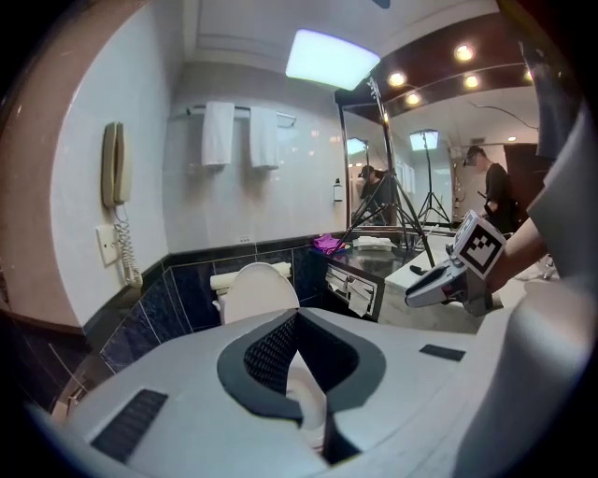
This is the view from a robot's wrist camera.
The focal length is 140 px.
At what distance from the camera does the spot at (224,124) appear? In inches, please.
In camera coordinates, the spot at (224,124) has a depth of 20.6 in.
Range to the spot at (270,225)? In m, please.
The spot at (270,225) lies at roughly 0.793 m from the camera.
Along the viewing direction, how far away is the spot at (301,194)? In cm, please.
The range from the camera to the spot at (301,194) is 85.4 cm.
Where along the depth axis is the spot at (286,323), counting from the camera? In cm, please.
Seen from the camera, the spot at (286,323) lies at a depth of 8.9 cm.
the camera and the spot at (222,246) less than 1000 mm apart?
Yes
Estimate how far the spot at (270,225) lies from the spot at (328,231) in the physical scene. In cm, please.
Straight-line distance, the spot at (328,231) to the spot at (270,225): 42.3 cm.
